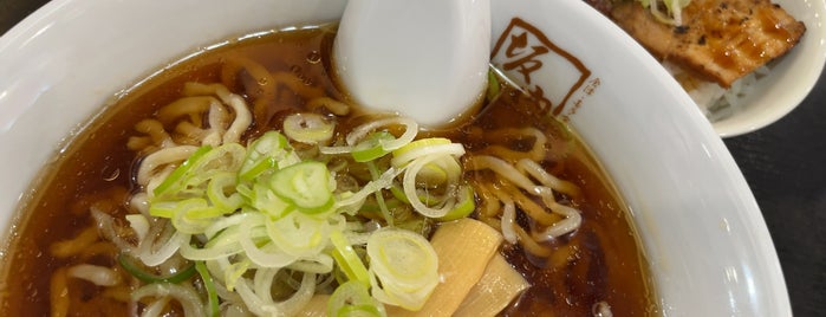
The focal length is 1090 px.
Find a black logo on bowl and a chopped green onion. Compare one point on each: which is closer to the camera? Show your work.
Black logo on bowl: pixel (542, 69), depth ~ 31.7 cm
Chopped green onion: pixel (402, 267), depth ~ 27.0 cm
Depths: 27.0 < 31.7
Closer to the camera: chopped green onion
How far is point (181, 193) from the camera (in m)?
0.273
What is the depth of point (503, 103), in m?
0.327
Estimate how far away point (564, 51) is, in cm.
30.8
